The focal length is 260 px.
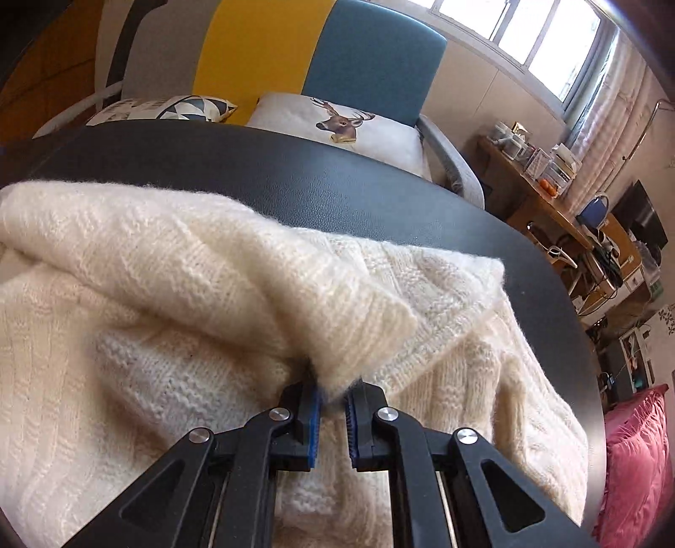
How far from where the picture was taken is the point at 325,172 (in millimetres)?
263

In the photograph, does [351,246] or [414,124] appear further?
[414,124]

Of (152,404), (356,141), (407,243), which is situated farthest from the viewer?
(356,141)

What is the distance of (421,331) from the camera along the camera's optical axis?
0.437 feet

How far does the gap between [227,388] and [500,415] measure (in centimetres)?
16.2

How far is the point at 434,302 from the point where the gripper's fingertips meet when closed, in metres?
0.070

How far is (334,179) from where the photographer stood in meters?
0.258

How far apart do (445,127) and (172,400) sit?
1.252 metres

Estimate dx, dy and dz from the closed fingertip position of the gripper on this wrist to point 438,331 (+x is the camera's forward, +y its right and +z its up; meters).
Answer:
(0.004, 0.057, 0.017)

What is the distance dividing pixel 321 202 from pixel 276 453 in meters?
0.208

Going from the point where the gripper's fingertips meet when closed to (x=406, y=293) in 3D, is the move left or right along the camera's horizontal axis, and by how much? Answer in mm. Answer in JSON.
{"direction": "right", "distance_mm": 44}

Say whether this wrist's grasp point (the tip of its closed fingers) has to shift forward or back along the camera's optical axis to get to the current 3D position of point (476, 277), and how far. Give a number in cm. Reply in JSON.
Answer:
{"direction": "forward", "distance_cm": 3.3}

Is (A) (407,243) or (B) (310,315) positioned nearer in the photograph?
(B) (310,315)

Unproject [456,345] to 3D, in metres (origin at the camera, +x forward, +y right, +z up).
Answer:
(0.131, 0.069, -0.028)

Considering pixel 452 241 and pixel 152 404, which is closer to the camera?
pixel 152 404

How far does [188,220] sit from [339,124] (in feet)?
1.896

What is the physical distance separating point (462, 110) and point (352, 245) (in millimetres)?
1134

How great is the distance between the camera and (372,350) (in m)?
0.105

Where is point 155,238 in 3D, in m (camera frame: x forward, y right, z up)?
(0.104, -0.085, 0.028)

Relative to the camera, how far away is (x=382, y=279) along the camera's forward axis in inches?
6.23

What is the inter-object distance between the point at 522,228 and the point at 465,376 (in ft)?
2.927

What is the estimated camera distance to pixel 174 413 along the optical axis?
99mm

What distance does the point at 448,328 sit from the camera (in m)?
0.134

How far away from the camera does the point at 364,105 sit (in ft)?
2.105

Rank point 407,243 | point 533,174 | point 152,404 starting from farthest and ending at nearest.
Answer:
point 533,174, point 407,243, point 152,404

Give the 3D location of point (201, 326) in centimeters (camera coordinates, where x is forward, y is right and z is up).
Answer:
(11.5, -6.2, -1.5)

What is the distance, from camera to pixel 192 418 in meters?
0.102
